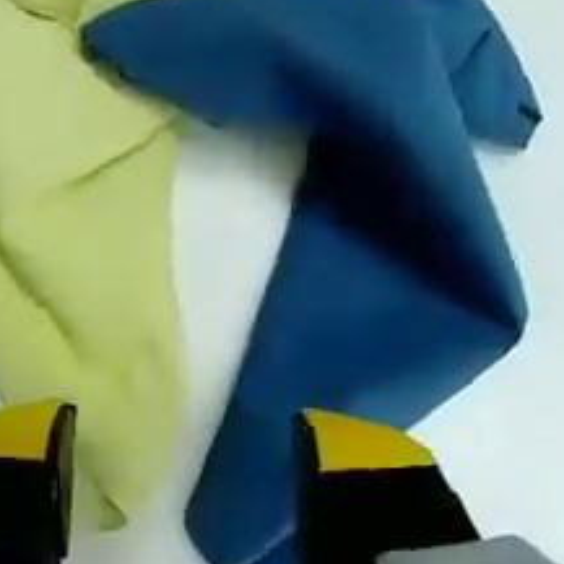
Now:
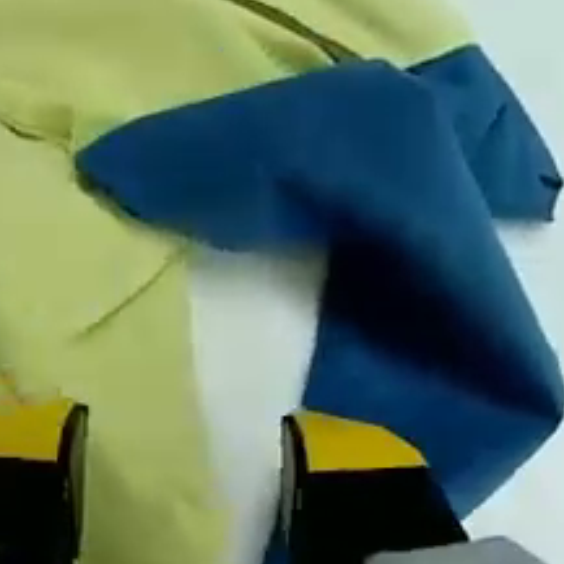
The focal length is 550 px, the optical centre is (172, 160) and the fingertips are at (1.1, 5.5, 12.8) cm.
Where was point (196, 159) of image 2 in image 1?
[193, 38]
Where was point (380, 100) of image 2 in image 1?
[370, 5]
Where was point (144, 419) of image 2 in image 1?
[115, 274]
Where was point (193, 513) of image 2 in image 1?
[154, 374]
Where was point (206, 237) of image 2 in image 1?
[197, 111]
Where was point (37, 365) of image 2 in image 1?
[22, 218]
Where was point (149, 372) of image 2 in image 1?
[128, 228]
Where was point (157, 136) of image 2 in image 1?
[156, 14]
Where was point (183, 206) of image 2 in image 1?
[176, 77]
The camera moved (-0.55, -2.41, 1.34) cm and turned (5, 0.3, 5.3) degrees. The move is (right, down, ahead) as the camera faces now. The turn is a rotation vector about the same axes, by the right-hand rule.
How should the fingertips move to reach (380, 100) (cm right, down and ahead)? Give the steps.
Match in image 1: (370, 5)
Lens distortion: too large to triangulate
Depth ≈ 13.9 cm
Right of the camera ≈ 5.6 cm
Down from the camera ≈ -1.6 cm
Offset = (right, down, depth) - fingertips = (5.6, -1.6, 13.9) - (1.1, 5.5, 12.8) = (4.5, -7.1, 1.1) cm
Between the fingers? no
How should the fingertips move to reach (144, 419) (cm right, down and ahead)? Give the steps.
Match in image 1: (115, 274)
Lens distortion: too large to triangulate
Depth ≈ 14.4 cm
Right of the camera ≈ -0.8 cm
Down from the camera ≈ 7.4 cm
Offset = (right, down, depth) - fingertips = (-0.8, 7.4, 14.4) - (1.1, 5.5, 12.8) = (-1.9, 1.9, 1.6) cm
Between the fingers? no
